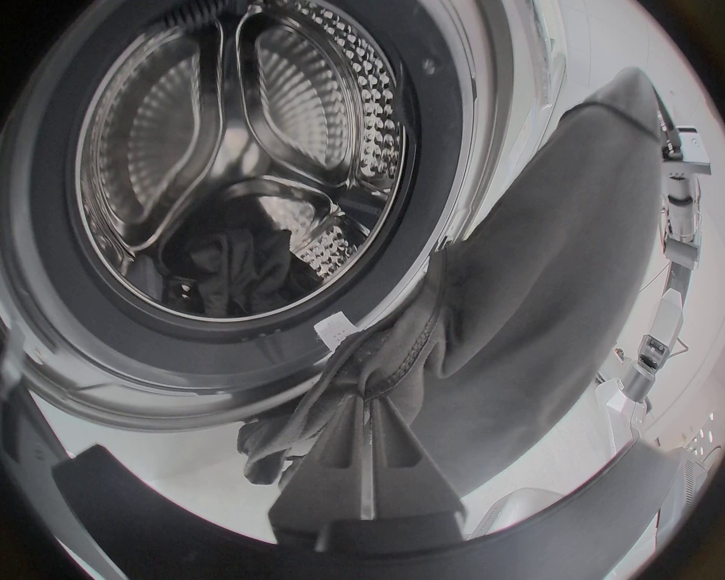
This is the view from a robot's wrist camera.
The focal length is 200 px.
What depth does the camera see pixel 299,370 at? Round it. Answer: 0.21 m
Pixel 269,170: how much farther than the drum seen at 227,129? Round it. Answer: 0.09 m
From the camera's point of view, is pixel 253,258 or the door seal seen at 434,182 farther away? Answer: pixel 253,258
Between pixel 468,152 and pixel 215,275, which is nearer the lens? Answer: pixel 468,152
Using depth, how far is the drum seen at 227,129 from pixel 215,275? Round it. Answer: 0.22 m
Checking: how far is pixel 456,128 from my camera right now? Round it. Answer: 0.12 m
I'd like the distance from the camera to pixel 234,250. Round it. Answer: 0.21 m
